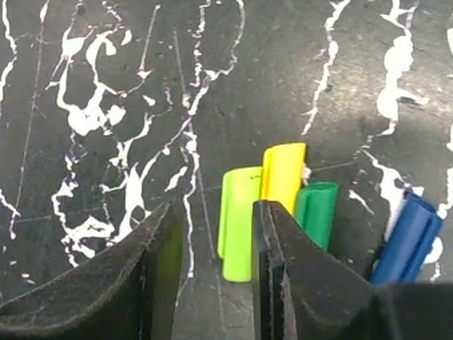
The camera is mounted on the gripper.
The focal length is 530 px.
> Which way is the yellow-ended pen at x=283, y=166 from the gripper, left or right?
right
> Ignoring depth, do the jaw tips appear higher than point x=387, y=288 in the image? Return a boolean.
true
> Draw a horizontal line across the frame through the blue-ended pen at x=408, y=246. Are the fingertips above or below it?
above
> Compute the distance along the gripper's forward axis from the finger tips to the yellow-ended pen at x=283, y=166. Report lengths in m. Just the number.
0.030
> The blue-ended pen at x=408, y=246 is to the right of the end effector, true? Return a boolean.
true
